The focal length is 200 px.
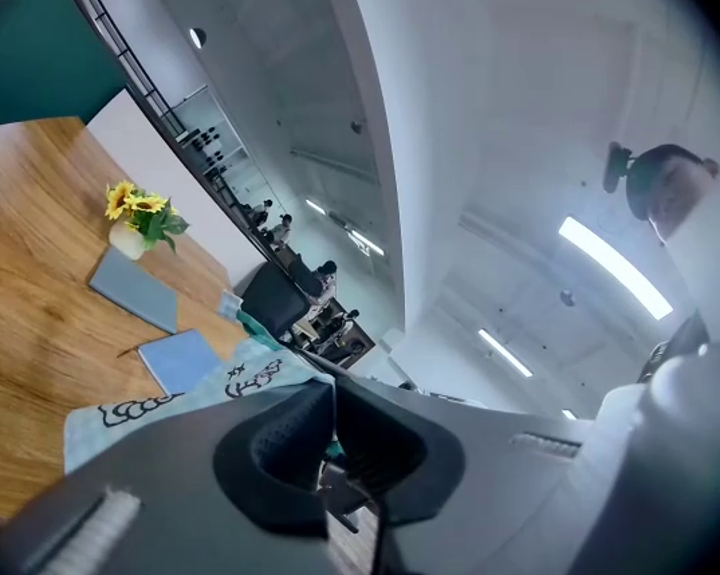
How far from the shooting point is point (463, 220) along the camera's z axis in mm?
2775

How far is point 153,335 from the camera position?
0.945 feet

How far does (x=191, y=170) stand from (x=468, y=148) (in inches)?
101.92

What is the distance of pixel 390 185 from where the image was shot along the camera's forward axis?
1673 millimetres

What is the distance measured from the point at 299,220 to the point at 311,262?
53.03 inches

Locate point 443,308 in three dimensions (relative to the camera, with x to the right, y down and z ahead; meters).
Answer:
(1.992, 0.519, 4.722)

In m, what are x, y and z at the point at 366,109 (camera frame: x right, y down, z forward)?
(0.081, -1.287, 1.167)

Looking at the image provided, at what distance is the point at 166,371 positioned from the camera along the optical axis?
26.8 cm

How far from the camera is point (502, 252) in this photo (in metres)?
2.647

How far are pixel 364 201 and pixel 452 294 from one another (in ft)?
9.179

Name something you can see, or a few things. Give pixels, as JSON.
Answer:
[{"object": "pouch", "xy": [164, 405]}]

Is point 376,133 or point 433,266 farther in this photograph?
point 433,266

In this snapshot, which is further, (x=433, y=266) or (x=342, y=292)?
(x=342, y=292)

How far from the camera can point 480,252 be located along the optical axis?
2.974 metres

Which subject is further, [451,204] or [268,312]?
[451,204]

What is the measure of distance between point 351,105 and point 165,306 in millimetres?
3399

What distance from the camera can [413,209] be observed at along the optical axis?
6.519 ft

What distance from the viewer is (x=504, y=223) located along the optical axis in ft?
7.844
